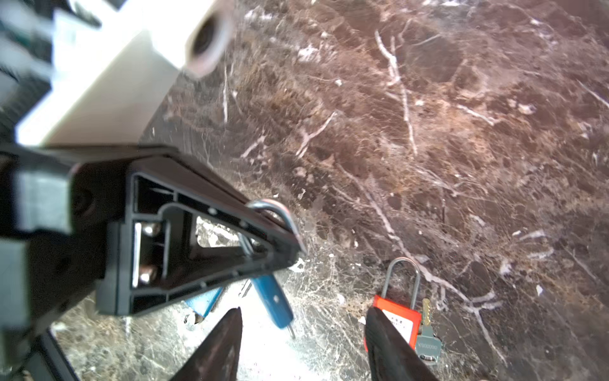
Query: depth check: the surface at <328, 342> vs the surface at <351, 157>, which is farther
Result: The surface at <351, 157>
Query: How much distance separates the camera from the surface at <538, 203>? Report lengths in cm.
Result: 21.3 cm
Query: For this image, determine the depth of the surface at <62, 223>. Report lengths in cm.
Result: 6.1 cm
